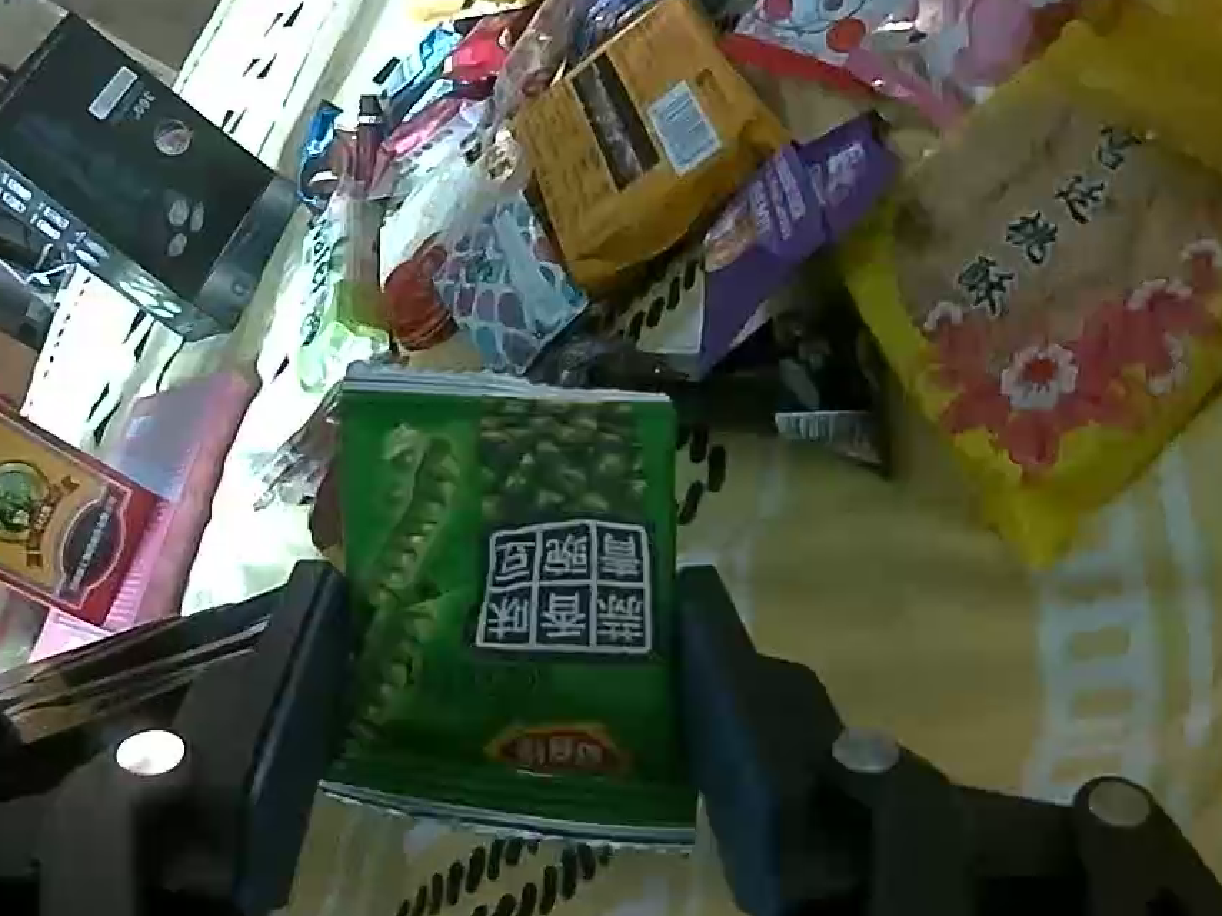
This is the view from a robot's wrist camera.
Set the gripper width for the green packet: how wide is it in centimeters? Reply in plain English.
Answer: Maybe 4.2 centimetres.
